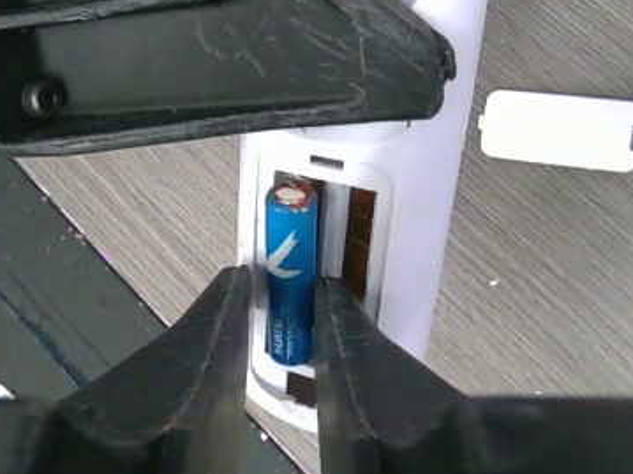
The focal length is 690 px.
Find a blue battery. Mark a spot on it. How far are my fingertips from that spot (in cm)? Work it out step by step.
Where the fingertips would meet: at (278, 287), depth ≈ 14.9 cm
Blue battery: at (291, 203), depth ≈ 13.3 cm
Forward = object depth − fingertip depth = 13.3 − 14.9 = -1.6 cm
Right of the fingertips ≈ 0.3 cm
Down from the fingertips ≈ -1.8 cm
Straight-line distance = √(forward² + right² + down²) = √((-1.6)² + 0.3² + (-1.8)²) = 2.4 cm
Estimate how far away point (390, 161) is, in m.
0.126
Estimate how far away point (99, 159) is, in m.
0.349
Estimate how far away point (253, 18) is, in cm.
11.3
